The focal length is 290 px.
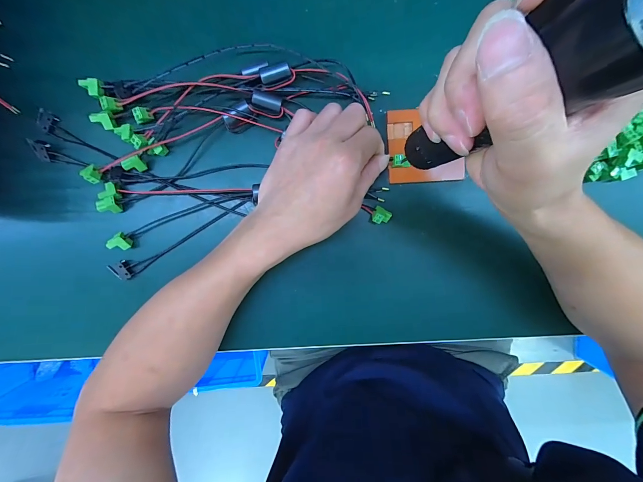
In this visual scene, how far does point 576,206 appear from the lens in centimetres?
17.5

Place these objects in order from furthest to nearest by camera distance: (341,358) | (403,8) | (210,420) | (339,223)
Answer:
(210,420), (341,358), (403,8), (339,223)

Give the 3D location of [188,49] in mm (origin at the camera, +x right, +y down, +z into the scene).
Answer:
(-133, -192, 296)

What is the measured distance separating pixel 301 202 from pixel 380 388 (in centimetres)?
24.8

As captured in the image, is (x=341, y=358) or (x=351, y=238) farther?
(x=341, y=358)

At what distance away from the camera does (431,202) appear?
1.025 ft

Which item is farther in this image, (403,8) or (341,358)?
(341,358)

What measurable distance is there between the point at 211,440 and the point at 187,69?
970 millimetres

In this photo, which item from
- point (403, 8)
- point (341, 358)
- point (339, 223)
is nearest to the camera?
point (339, 223)

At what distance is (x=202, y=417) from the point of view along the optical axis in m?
0.87

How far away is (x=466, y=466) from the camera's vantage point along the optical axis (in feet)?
0.79

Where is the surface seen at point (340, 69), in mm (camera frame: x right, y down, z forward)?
(18, -167, 287)

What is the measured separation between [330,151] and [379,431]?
10.56 inches

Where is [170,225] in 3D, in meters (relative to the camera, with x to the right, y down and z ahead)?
(-0.161, -0.017, 0.314)

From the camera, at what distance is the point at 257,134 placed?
30.5cm

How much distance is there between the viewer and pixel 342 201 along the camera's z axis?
0.25m

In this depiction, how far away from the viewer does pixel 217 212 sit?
314mm

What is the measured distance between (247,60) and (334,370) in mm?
391

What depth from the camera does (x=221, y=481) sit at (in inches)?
32.77

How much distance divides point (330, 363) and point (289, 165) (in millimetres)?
306

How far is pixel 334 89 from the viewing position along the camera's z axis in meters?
0.29

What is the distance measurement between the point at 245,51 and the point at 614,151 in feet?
1.24

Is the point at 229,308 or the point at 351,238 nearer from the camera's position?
the point at 229,308
